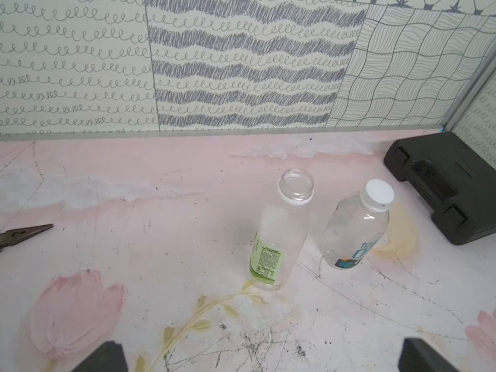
<question>Is it the white cap located at (378,193) or the short bottle located at (283,226) that is closer to the gripper's fingertips?</question>
<answer>the short bottle</answer>
<question>Given the location of the white cap located at (378,193), what camera-frame translation (left/right, up/down, forward/back) would bring the shorter bottle located at (358,222) to it?</question>
<answer>0.017 m to the right / 0.038 m up / 0.028 m back</answer>
